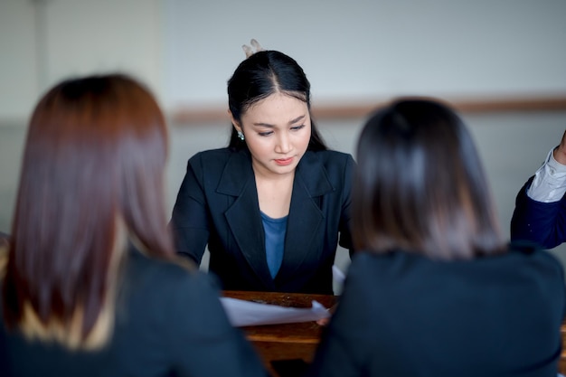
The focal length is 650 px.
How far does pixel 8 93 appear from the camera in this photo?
306 inches

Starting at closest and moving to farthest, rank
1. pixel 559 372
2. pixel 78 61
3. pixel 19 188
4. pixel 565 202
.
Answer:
pixel 19 188
pixel 559 372
pixel 565 202
pixel 78 61

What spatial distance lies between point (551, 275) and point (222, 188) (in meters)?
1.14

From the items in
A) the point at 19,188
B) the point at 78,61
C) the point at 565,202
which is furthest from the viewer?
the point at 78,61

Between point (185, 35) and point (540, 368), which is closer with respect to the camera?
point (540, 368)

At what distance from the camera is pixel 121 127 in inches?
35.5

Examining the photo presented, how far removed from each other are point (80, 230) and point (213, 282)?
7.9 inches

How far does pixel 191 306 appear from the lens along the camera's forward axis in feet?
2.93

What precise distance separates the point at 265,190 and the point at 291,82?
33 centimetres

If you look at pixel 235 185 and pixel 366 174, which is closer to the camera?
pixel 366 174

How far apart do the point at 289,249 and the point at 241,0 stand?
6808 millimetres

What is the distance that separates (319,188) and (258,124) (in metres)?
0.27

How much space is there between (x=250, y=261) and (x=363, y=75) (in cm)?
705

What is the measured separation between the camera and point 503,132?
23.9ft

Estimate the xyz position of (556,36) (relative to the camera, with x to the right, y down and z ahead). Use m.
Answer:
(3.74, -2.07, 8.92)

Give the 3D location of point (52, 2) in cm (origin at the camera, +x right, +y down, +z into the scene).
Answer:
(-265, -214, 752)

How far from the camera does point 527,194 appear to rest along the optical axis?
1795 mm

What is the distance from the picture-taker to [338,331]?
94cm

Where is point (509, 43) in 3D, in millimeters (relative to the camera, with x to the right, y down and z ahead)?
(3055, -1951, 8812)

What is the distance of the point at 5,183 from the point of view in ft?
16.9

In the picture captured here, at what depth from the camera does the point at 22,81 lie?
7.69m

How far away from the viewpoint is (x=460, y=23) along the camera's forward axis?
28.2ft

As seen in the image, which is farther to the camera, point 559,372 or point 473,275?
point 559,372
